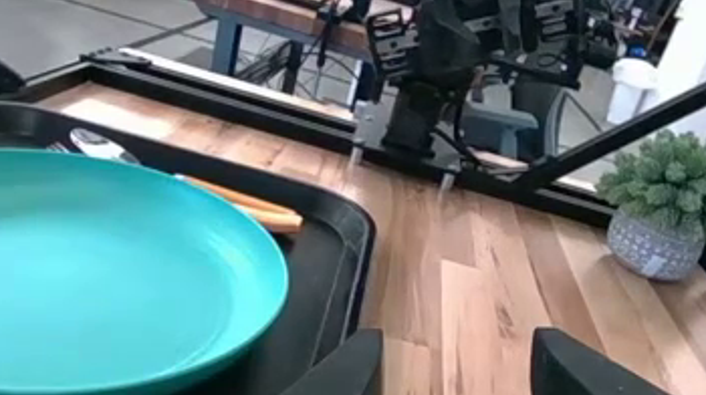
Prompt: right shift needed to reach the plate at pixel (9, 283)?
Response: No.

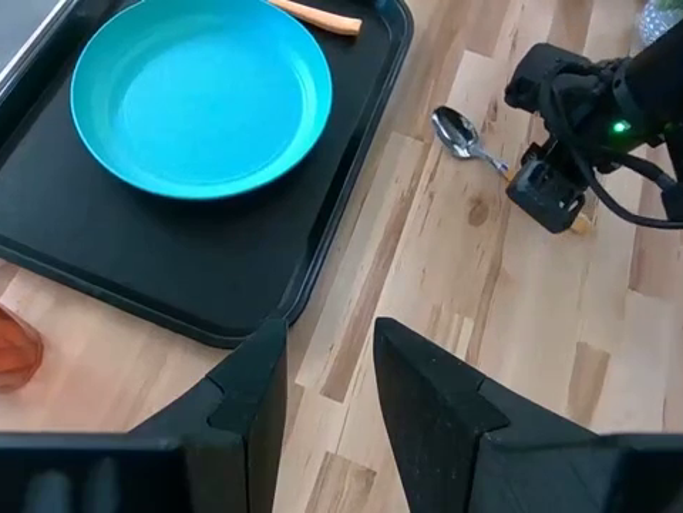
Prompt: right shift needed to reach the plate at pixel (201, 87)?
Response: No.

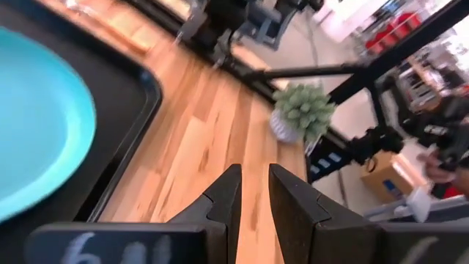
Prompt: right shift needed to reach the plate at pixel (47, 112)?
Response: No.

